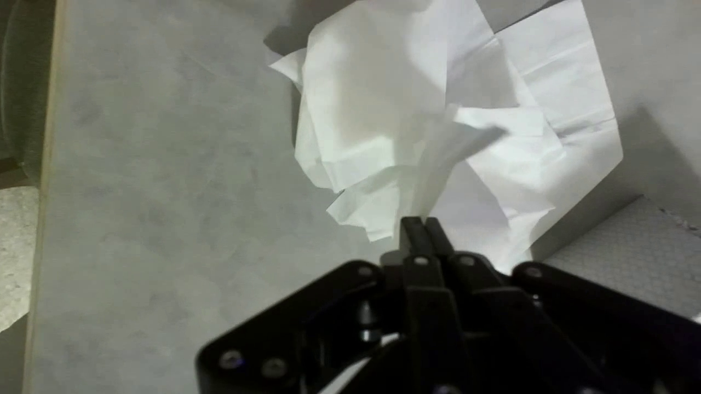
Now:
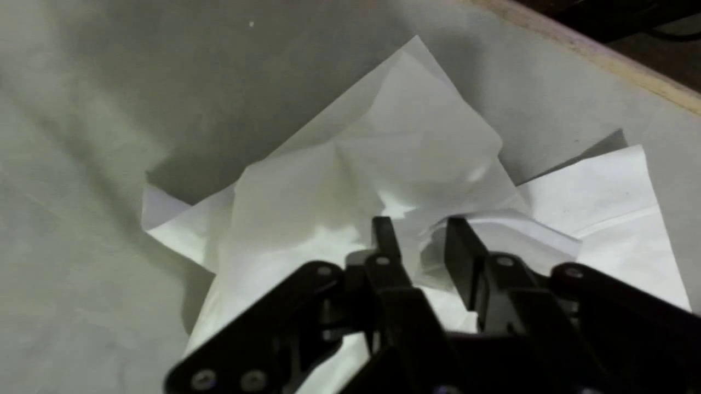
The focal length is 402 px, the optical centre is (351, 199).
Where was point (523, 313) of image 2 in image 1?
on the gripper
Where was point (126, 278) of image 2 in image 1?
[254, 109]
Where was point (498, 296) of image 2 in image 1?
on the gripper
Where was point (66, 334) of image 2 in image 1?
[222, 145]
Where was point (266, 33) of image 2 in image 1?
out of view
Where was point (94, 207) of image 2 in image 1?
[233, 64]
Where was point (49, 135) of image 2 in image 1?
[205, 19]
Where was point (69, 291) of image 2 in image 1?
[223, 118]
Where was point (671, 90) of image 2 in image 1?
out of view
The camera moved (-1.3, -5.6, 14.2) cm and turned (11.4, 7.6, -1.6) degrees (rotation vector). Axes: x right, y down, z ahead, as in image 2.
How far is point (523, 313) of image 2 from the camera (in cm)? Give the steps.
Match in image 1: it moves with the camera, so can't triangulate
Estimated depth ≈ 9.5 cm
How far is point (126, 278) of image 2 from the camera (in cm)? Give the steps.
Match in image 1: (254, 109)
Lens distortion: small
Corrected for the turn = (254, 109) rotated by (-11.4, -7.6, 1.6) degrees = (200, 185)
Parallax in y = 185 − 278 = -93 px
Pixels from centre = 185 − 199 = -14 px
Depth = (focal length × move down − pixels from centre × move ahead) / parallax = (402 × (-5.6) − (-14) × 14.2) / (-93) = (-2251.2 − (-198.8)) / (-93) = -2052.4 / (-93) = 22.1 cm
